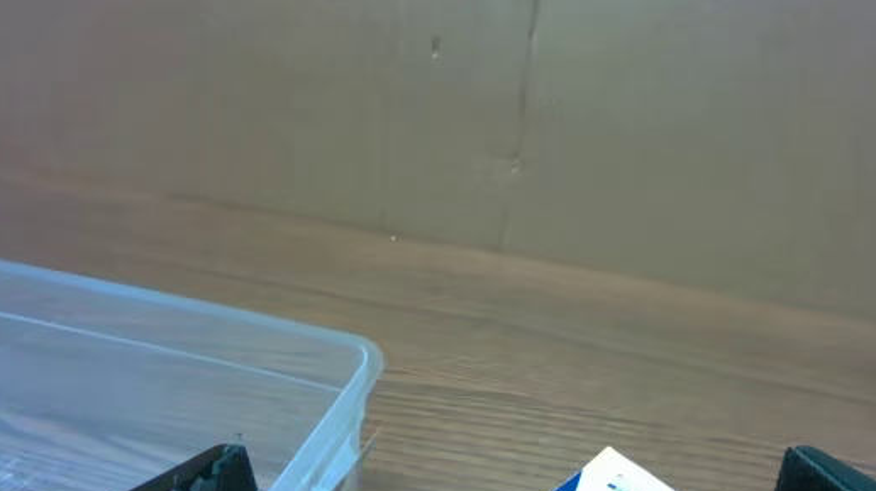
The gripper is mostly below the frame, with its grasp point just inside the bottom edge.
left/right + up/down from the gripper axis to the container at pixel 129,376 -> left by 22.8 cm, then down by 12.0 cm
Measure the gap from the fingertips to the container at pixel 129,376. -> 32.5 cm
